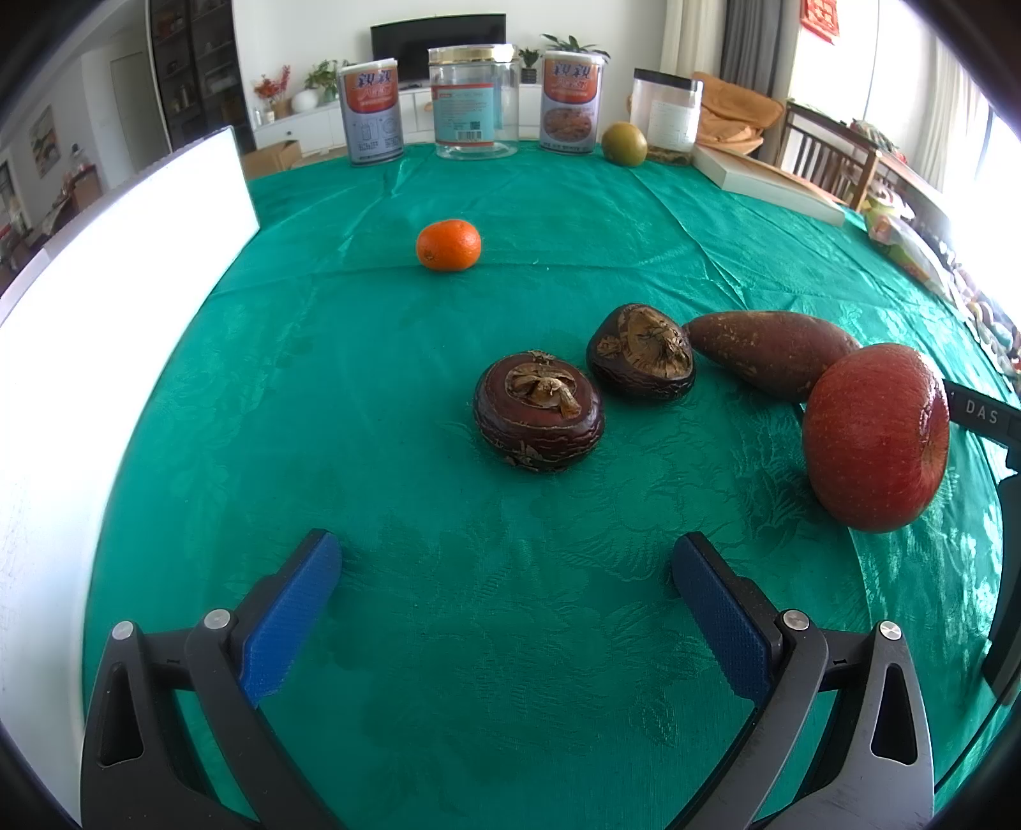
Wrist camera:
Q1. Along the camera's left-right direction, which way would the tangerine at (452, 243) have to move to get closer to the brown oblong tuber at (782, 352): right or left?
A1. Right.

Q2. If the camera wanted to lean toward the brown oblong tuber, which way would it lean, left or right?
A2. Right.

Q3. Reading the image from left to right, which do you come to first, the yellow-green round fruit at (625, 145) or the tangerine at (452, 243)?
A3. The tangerine.

Q4. Would the tangerine at (452, 243) lead if the tangerine at (452, 243) and the dark brown round fruit at (536, 407) got reeled in toward the camera together?
A4. No.

Q5. First claim: the tangerine at (452, 243) is not nearer the camera than the yellow-green round fruit at (625, 145). Second claim: the yellow-green round fruit at (625, 145) is not nearer the camera than the tangerine at (452, 243). Which is accurate, the first claim or the second claim?
A5. The second claim.

